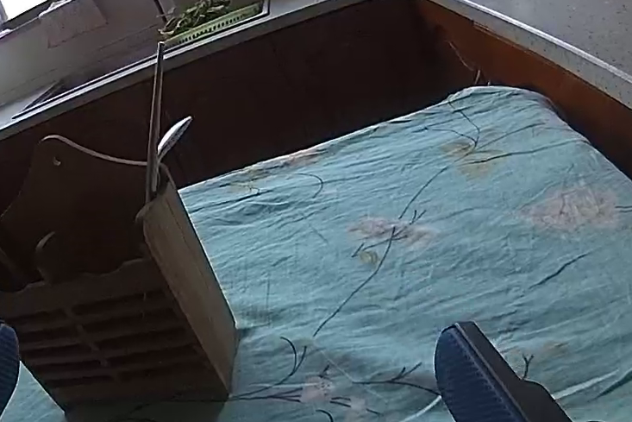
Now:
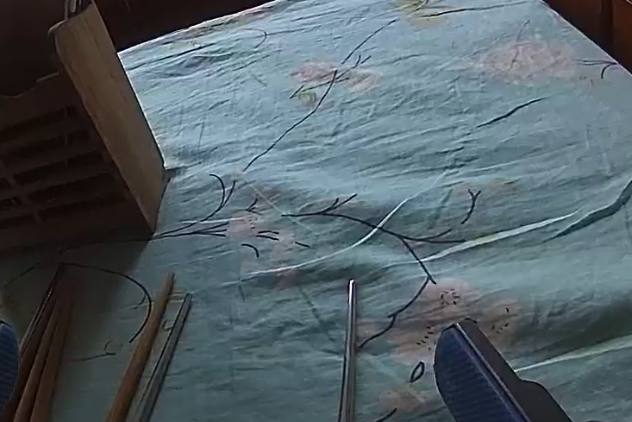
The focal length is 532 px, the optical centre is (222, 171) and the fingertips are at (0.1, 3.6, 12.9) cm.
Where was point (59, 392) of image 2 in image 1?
out of view
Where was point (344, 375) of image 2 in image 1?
out of view
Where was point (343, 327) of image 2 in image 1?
out of view
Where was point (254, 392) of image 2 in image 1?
out of view
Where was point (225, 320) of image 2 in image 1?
out of view
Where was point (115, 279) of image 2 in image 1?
out of view
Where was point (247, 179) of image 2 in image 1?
[317, 346]
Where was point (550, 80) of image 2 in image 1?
[595, 233]
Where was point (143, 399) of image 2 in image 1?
out of view
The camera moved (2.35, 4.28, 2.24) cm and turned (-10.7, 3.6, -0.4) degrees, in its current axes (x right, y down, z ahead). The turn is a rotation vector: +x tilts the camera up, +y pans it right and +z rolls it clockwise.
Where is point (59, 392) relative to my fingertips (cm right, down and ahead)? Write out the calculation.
In image 1: out of view, so can't triangulate
Estimated depth ≈ 23.0 cm
Right of the camera ≈ -7.8 cm
Down from the camera ≈ 10.5 cm
Offset = (right, down, depth) - fingertips = (-7.8, 10.5, 23.0) - (0.1, 3.6, 12.9) = (-7.9, 6.9, 10.1) cm
Between the fingers? no
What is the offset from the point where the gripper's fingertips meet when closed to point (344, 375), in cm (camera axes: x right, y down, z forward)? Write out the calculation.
In image 1: out of view, so can't triangulate
Estimated depth ≈ 18.9 cm
Right of the camera ≈ 4.7 cm
Down from the camera ≈ 7.8 cm
Offset = (right, down, depth) - fingertips = (4.7, 7.8, 18.9) - (0.1, 3.6, 12.9) = (4.6, 4.2, 6.0) cm
Between the fingers? no
